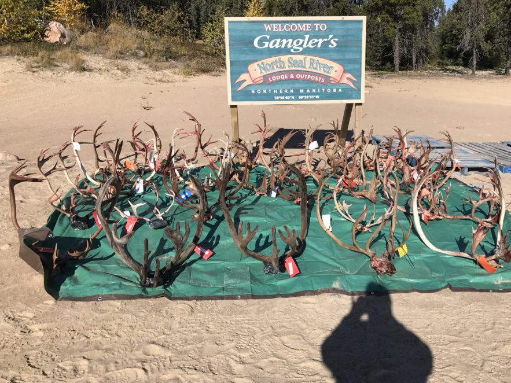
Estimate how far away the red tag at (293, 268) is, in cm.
329.9
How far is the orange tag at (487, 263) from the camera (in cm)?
332.8
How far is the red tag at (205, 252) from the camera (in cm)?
350.8
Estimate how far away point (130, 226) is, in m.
3.580
